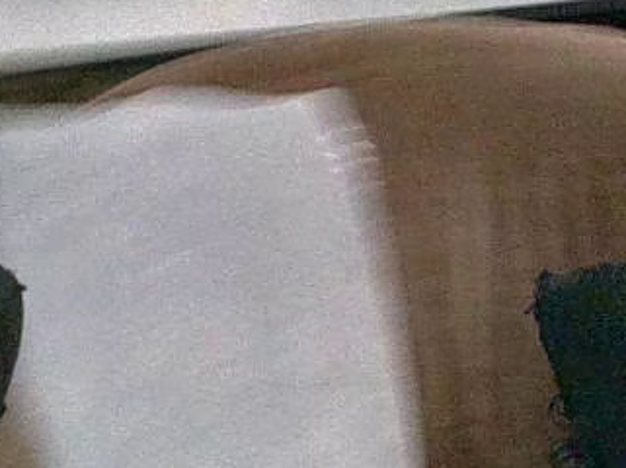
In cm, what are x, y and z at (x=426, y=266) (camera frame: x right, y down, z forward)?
(8.2, 2.4, 60.3)

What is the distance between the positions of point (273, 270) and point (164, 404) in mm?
97

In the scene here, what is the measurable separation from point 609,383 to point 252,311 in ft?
1.151

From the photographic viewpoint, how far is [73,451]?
389 mm

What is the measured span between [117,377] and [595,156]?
409mm

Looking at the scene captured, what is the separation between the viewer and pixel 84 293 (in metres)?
0.397

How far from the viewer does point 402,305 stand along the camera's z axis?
1.975 ft

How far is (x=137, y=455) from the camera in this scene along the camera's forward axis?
395mm

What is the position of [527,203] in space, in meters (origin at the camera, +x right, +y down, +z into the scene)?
(0.158, -0.023, 0.617)

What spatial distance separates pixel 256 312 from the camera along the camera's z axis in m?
0.436

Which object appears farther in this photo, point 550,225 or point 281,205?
point 550,225

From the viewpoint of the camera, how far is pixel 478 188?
2.004 feet

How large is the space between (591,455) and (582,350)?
12mm

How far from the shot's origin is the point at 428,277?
60.4cm

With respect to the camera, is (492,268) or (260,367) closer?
(260,367)

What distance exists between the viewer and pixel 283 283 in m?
0.449

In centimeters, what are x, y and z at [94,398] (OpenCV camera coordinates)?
(-11.0, 8.3, 39.4)

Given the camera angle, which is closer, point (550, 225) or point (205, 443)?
point (205, 443)

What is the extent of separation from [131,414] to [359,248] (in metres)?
0.173

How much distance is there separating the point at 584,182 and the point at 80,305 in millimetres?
401

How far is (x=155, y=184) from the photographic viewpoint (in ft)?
1.374
